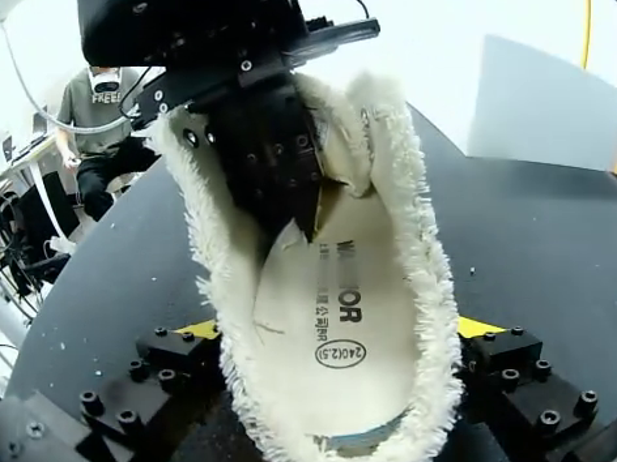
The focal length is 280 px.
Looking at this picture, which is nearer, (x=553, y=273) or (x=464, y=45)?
(x=553, y=273)

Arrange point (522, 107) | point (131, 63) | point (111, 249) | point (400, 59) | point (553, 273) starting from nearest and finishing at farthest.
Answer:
1. point (131, 63)
2. point (553, 273)
3. point (111, 249)
4. point (522, 107)
5. point (400, 59)

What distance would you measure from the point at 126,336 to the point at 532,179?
1.208 feet

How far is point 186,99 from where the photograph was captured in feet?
0.368

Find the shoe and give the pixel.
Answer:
(413,236)

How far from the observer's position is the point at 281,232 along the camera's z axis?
0.480 feet

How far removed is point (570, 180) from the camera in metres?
0.211

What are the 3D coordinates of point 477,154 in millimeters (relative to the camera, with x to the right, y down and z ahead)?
(187, -85, 258)

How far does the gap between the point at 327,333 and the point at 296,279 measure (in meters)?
0.032

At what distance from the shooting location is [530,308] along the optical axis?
0.363ft

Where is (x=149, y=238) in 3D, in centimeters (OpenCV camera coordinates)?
(-12.3, 0.6, 18.7)

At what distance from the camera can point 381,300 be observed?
4.10 inches

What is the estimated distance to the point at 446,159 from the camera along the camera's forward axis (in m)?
0.255

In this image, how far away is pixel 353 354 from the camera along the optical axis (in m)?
0.087

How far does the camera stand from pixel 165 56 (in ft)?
0.313

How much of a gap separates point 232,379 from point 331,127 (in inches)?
4.55

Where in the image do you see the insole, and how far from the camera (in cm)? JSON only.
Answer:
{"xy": [340, 328], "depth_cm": 9.8}

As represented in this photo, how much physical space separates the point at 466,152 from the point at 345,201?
0.204 m

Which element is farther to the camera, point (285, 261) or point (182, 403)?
point (285, 261)
